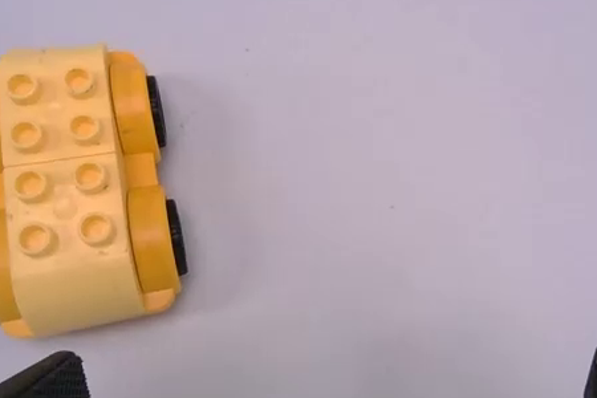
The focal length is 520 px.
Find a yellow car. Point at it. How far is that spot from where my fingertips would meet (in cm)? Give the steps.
Where the fingertips would meet: pixel (335, 378), depth: about 9.5 cm
Yellow car: pixel (65, 281), depth: about 14.7 cm
Ahead = object depth - fingertip depth = 14.7 - 9.5 = 5.2 cm
Right of the fingertips: about -7.6 cm
Down from the fingertips: about -0.8 cm
Straight-line distance = sqrt(ahead^2 + right^2 + down^2) = sqrt(5.2^2 + (-7.6)^2 + (-0.8)^2) = 9.2 cm
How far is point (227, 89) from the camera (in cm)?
21.6
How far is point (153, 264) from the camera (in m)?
0.158
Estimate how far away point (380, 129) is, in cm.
22.5
